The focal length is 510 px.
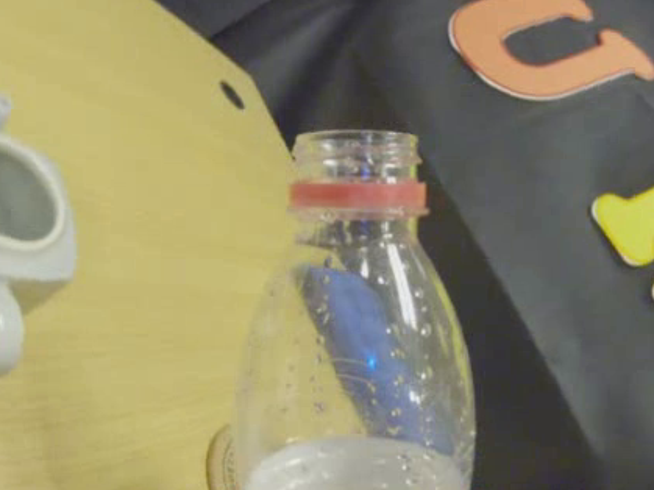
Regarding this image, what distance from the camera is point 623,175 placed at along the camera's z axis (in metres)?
0.589

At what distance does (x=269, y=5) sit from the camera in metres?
0.984

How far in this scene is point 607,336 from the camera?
1.746 ft

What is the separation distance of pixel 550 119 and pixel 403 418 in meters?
0.687

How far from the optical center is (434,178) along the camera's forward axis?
696 mm

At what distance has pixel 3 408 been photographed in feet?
0.531

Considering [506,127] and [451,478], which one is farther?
[506,127]

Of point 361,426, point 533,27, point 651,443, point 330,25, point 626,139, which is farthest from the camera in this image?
point 330,25

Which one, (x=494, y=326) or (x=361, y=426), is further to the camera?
(x=494, y=326)

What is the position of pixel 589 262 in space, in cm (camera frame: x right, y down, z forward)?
(33.2, 2.1, 57.0)

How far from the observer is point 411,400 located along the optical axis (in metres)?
0.099

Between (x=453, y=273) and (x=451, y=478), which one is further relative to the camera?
(x=453, y=273)

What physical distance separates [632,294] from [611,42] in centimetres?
48.6

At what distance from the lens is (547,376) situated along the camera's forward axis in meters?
0.548

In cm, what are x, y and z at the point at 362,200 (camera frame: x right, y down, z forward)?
(0.8, -1.1, 10.5)

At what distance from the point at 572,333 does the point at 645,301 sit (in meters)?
0.108

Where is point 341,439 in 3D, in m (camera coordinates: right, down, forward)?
(0.003, 0.046, 0.098)

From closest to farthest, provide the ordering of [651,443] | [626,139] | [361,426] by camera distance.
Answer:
[361,426] → [651,443] → [626,139]

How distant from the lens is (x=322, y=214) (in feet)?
0.354

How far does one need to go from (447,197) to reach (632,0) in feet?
1.939

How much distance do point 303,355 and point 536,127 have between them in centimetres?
67.5

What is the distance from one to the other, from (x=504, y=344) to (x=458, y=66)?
0.503 m

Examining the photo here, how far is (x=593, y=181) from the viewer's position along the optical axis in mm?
602
